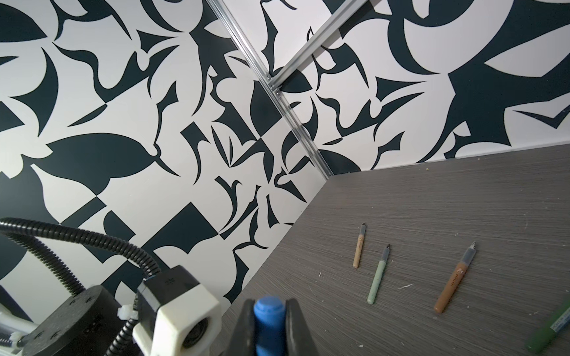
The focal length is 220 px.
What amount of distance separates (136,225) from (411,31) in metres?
0.80

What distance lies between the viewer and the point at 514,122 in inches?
18.60

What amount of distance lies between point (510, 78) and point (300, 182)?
0.60 meters

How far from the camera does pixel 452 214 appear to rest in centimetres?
43.4

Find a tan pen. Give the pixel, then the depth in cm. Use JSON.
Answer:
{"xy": [359, 246], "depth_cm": 50.0}

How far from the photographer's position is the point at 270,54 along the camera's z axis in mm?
758

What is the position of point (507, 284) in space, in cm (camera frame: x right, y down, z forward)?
(28.8, 13.0, 30.5)

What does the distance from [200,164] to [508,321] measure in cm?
71.2

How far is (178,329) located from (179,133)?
65.6cm

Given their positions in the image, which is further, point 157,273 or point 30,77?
point 30,77

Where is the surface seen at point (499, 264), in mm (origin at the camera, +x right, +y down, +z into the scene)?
(298, 114, 327)

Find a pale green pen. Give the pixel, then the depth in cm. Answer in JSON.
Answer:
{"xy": [378, 277], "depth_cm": 41.3}

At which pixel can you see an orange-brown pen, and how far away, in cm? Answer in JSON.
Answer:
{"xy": [455, 281], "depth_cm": 33.4}

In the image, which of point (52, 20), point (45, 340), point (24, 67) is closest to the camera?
point (45, 340)

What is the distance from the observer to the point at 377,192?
24.77 inches

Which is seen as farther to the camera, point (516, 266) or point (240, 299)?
point (240, 299)

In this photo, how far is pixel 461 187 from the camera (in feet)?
1.55

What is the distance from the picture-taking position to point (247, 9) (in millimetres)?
704

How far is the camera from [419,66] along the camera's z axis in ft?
1.70

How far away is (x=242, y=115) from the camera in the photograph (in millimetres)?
784

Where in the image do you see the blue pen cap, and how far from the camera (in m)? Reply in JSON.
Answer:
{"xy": [268, 312], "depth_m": 0.078}
